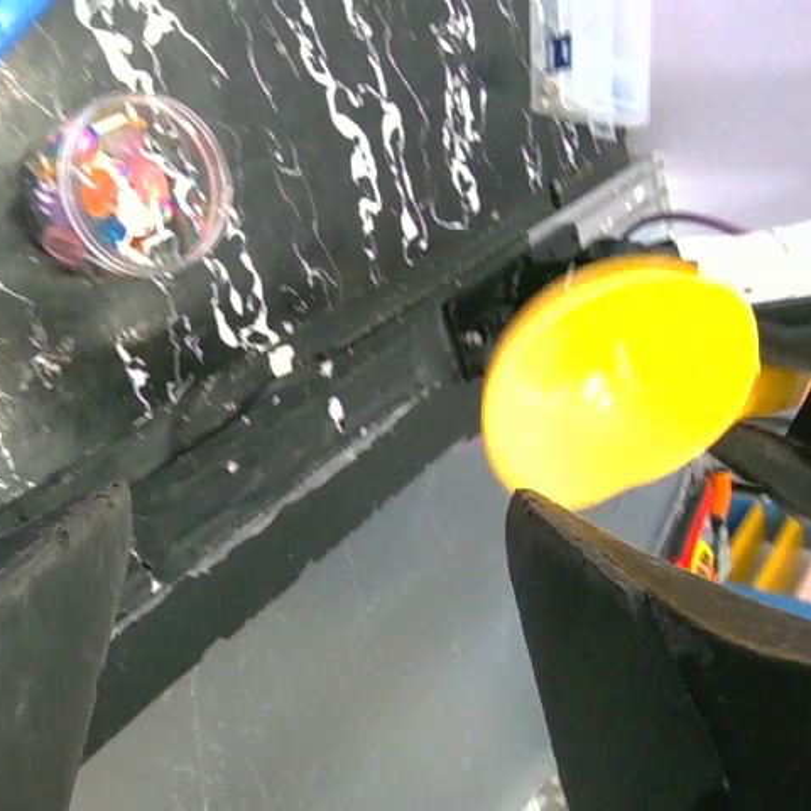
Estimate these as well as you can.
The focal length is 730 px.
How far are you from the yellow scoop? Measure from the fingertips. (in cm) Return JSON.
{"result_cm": 10.6}
